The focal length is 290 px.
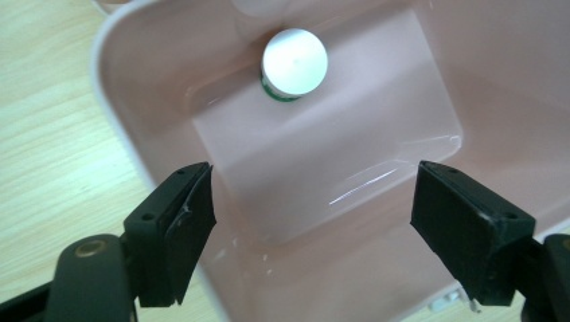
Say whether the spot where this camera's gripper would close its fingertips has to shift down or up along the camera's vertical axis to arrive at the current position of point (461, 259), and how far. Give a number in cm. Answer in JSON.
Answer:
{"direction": "down", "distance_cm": 2.0}

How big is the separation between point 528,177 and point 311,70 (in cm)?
15.0

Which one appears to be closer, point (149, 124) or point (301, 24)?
point (149, 124)

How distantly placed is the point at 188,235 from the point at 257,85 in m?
0.170

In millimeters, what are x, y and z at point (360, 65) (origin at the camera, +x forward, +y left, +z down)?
(239, -64, -79)

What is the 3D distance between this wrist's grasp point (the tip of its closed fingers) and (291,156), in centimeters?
12.6

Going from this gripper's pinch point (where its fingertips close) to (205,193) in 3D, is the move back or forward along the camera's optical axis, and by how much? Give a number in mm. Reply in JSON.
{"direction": "back", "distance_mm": 21}

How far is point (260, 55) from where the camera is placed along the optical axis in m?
0.228

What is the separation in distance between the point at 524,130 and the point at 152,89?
0.240 meters

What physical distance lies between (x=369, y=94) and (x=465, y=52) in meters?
0.076

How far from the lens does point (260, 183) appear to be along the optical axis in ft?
0.778

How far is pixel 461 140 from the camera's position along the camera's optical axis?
0.831ft

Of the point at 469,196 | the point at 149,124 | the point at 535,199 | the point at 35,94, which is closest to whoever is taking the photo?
the point at 469,196

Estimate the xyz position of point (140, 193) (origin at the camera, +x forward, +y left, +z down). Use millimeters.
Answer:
(228, 113, 26)

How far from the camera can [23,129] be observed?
0.699 feet

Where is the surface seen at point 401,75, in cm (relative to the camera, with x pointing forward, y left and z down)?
(24.4, -9.9, -7.1)

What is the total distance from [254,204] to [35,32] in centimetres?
20.4

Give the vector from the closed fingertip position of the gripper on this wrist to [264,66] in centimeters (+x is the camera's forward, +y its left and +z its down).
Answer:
(6.5, 2.3, -6.4)

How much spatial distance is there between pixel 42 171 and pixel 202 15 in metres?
0.183

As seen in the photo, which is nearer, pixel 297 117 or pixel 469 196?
pixel 469 196

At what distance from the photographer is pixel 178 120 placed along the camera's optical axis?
0.199m

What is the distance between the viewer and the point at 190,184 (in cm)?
8.4

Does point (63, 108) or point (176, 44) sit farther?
point (63, 108)

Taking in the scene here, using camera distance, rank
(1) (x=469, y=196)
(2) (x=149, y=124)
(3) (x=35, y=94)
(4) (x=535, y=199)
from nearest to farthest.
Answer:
(1) (x=469, y=196) → (2) (x=149, y=124) → (4) (x=535, y=199) → (3) (x=35, y=94)

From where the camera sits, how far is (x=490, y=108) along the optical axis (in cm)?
21.9

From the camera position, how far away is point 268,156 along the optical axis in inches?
9.28

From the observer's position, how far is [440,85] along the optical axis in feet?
0.816
